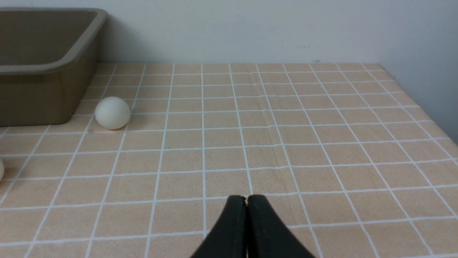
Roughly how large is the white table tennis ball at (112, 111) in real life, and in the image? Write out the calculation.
Real span ≈ 4.0 cm
Opposite edges: (112, 96), (112, 129)
Span in the image = 129 - 96 = 33 px
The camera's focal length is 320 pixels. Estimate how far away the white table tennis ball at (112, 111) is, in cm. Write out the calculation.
Depth = focal length * real span / span in the image = 320 * 4.0 / 33 = 38.8 cm
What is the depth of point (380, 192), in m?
0.33
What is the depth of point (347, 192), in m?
0.33
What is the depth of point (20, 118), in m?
0.40
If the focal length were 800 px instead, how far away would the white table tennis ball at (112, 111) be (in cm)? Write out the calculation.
Depth = focal length * real span / span in the image = 800 * 4.0 / 33 = 97.0 cm
